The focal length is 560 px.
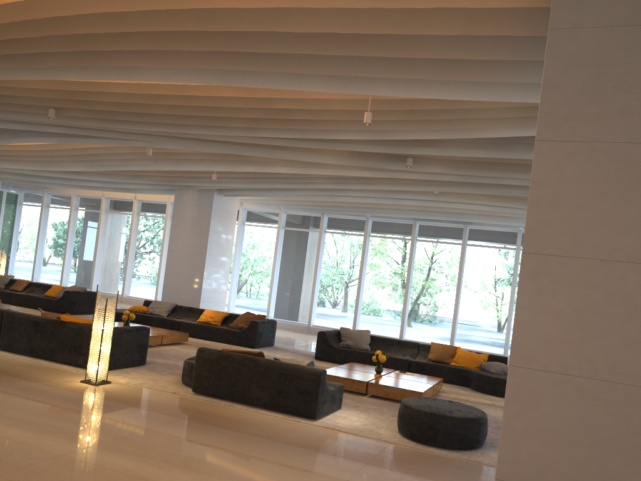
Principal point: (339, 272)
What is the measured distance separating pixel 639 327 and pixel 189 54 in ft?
16.1

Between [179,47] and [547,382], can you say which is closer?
[547,382]

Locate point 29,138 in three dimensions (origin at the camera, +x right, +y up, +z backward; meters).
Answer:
(-5.95, 2.57, -10.65)

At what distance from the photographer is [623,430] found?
9.30ft

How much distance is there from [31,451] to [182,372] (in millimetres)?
3010

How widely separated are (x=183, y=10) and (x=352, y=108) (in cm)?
241

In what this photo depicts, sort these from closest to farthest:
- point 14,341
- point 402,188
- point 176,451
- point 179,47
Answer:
point 176,451 < point 179,47 < point 14,341 < point 402,188

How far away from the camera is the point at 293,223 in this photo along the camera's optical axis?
16752 millimetres

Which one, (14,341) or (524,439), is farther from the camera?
(14,341)

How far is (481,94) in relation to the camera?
17.7 feet

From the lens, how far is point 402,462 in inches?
203

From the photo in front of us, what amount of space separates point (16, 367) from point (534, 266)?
667cm

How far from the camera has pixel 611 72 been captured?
296cm

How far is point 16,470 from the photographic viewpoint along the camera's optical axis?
3.90 metres

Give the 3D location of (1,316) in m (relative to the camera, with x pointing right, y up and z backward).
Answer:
(-4.87, -0.63, -7.99)

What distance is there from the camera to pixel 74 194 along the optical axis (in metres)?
19.6

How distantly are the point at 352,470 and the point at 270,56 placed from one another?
401 centimetres

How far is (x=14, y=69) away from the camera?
6608 mm

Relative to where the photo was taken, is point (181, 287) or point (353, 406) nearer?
point (353, 406)

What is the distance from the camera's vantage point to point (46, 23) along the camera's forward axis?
576 cm

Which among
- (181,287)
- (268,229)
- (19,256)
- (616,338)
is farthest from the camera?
(19,256)

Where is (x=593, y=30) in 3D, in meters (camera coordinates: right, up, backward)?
(1.37, 1.31, -3.00)

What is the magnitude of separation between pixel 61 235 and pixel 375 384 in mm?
16295
